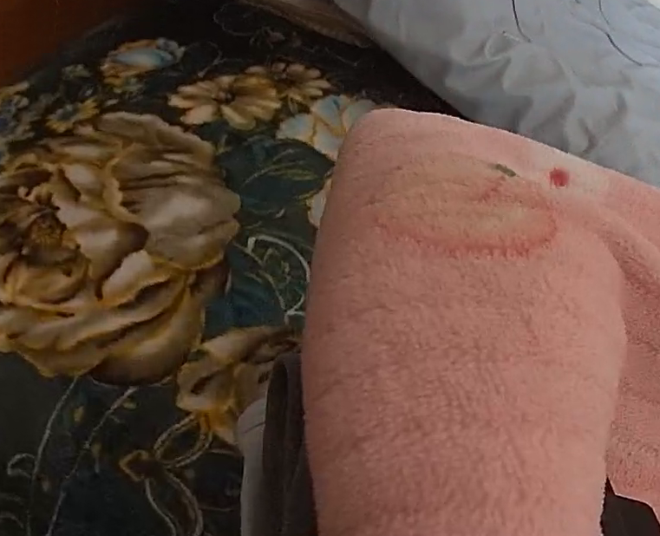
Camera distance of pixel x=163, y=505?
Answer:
Somewhere near 21.3 cm.
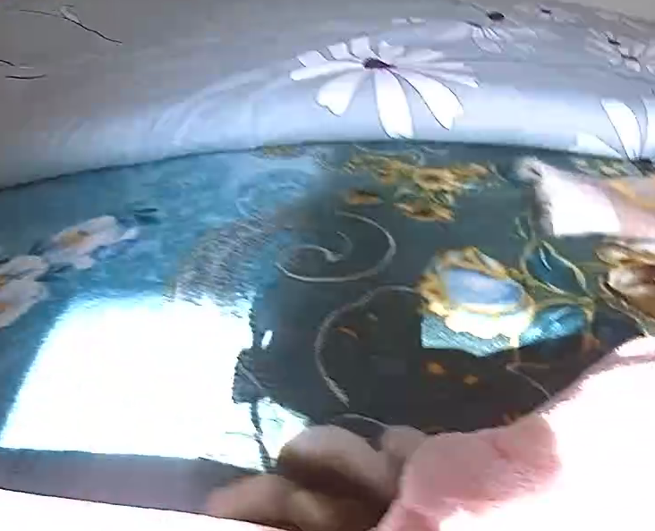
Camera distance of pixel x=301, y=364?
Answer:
Somewhere near 29.0 cm.
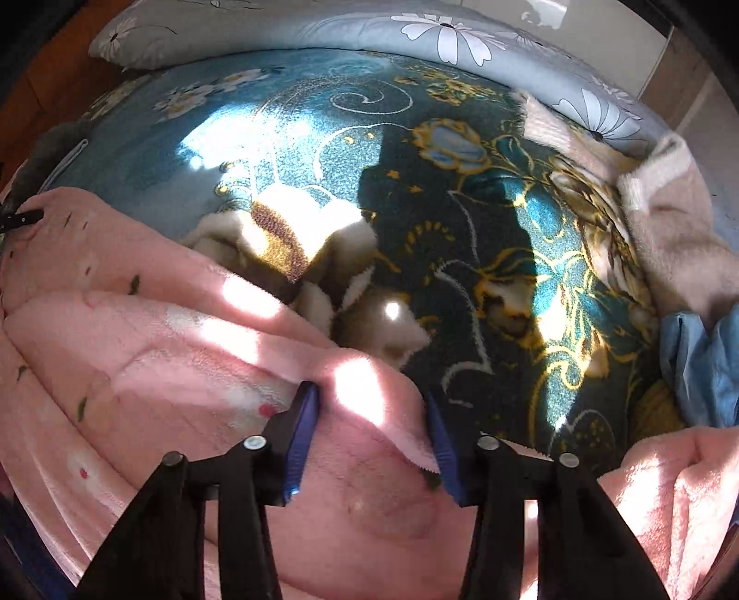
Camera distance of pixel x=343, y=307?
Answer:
Somewhere near 13.7 cm.
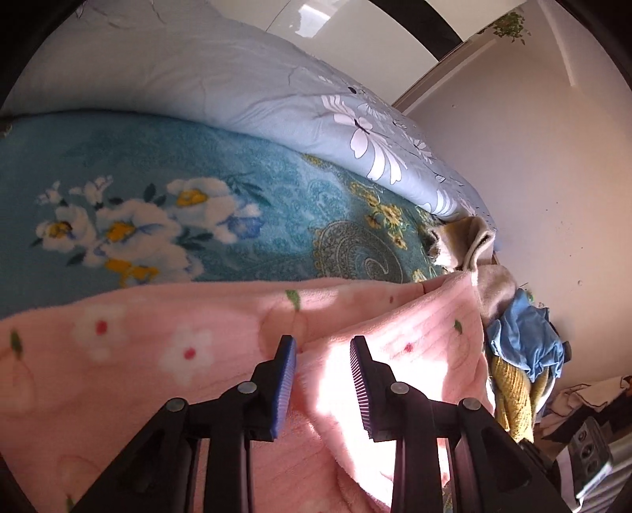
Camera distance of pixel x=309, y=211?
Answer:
Somewhere near 27.6 cm.
